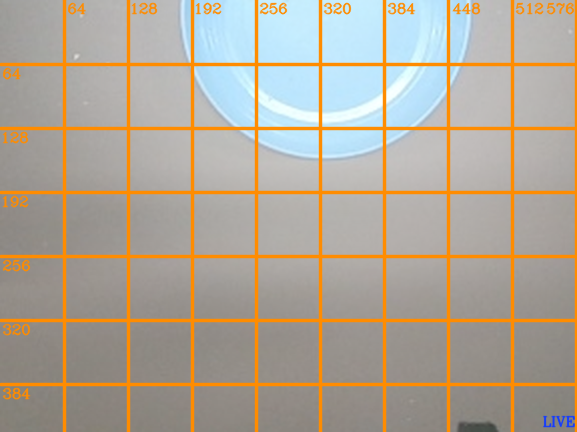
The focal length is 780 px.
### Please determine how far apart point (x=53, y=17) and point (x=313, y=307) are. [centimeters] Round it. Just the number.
29

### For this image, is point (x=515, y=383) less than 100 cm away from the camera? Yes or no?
yes

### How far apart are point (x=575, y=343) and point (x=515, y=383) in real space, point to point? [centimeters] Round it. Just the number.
6

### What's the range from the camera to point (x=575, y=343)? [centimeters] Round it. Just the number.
61

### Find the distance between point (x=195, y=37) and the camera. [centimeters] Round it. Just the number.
53

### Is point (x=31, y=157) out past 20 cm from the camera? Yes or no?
yes

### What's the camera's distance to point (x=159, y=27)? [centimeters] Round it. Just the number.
54

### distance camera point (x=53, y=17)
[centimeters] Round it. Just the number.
54

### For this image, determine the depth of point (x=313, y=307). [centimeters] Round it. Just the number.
60

